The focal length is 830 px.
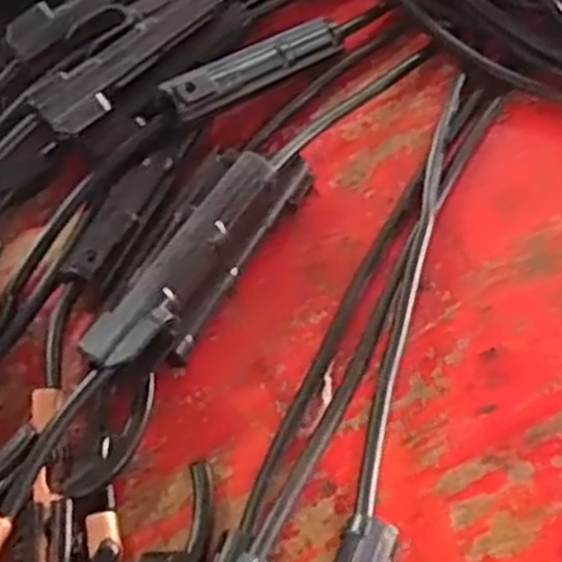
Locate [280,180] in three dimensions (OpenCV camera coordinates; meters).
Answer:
(0.000, -0.061, 0.497)

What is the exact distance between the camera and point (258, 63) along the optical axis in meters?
0.545

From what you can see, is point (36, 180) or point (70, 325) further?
point (36, 180)

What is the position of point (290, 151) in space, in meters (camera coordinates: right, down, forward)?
(0.006, -0.079, 0.505)

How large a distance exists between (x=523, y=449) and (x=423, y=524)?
0.234ft

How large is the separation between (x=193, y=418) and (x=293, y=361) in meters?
0.068

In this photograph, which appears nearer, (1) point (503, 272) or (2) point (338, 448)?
(2) point (338, 448)

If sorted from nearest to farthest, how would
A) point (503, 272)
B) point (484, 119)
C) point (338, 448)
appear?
point (338, 448) < point (503, 272) < point (484, 119)

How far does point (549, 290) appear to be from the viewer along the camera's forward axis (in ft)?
1.657

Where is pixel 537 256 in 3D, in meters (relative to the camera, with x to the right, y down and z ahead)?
(0.159, -0.015, 0.517)

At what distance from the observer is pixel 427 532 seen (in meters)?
0.431

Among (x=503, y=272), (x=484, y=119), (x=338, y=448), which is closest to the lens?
(x=338, y=448)

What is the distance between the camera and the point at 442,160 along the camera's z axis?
0.536 m

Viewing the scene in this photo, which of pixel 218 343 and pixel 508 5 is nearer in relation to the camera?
pixel 218 343

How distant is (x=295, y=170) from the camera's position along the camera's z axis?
51.5cm

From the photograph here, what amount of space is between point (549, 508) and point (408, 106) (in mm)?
287

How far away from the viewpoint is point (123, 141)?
522 mm

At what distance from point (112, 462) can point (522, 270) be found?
0.887 ft

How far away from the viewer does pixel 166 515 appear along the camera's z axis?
17.20 inches

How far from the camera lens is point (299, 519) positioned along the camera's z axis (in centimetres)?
44.0

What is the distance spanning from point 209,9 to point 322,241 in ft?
0.563

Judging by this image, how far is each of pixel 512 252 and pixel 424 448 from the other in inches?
5.59

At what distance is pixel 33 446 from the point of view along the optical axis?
42.1cm
